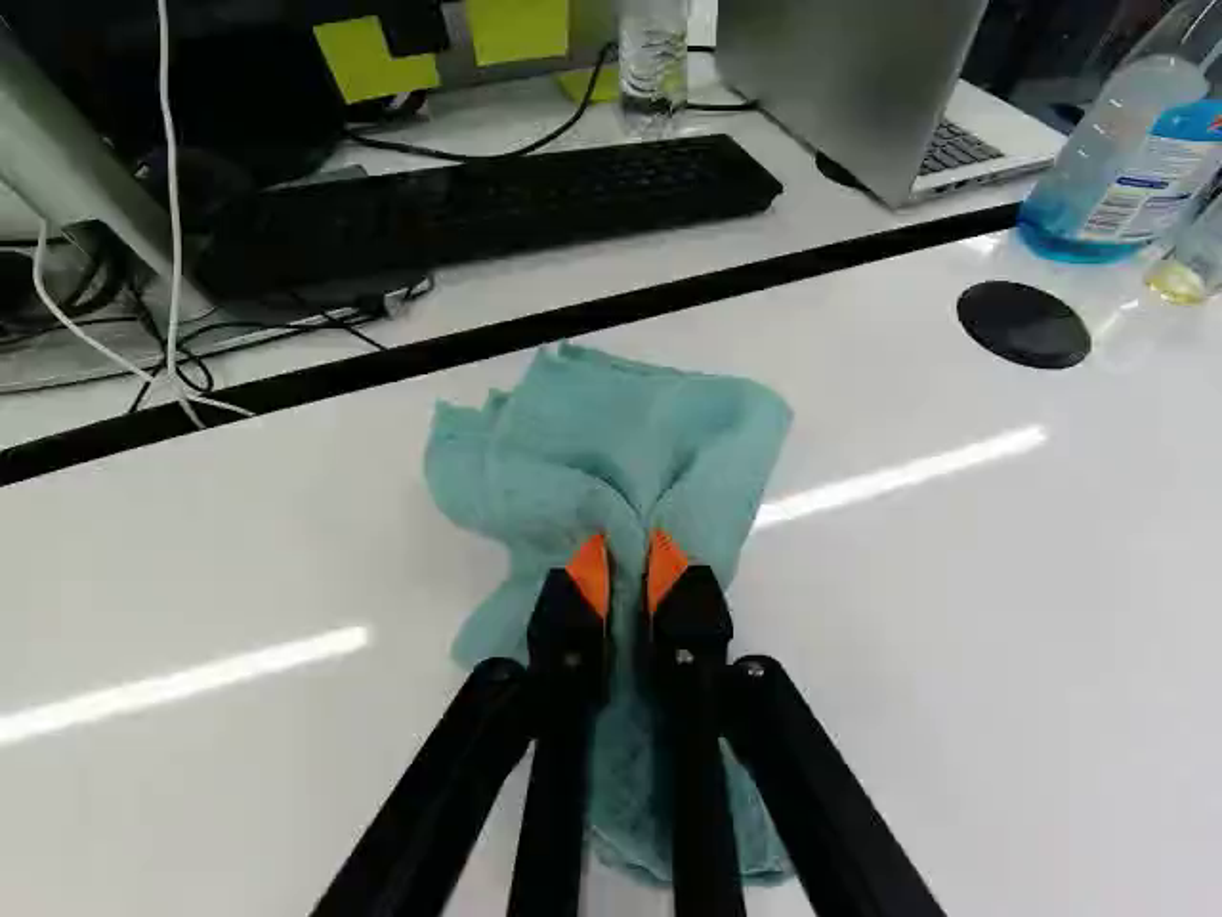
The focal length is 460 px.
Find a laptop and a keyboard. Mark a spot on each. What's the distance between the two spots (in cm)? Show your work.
Laptop: at (860, 86), depth ≈ 35.9 cm
Keyboard: at (499, 207), depth ≈ 34.8 cm
Offset across the image ≈ 30.4 cm
Depth offset = 35.9 - 34.8 = 1.1 cm
Total distance = √(offset across the image² + depth offset²) = √(30.4² + 1.1²) = 30.4 cm
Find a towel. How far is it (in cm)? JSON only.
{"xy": [590, 428], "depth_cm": 19.1}
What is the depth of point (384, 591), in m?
0.232
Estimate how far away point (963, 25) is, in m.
0.275
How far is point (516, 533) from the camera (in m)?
0.179
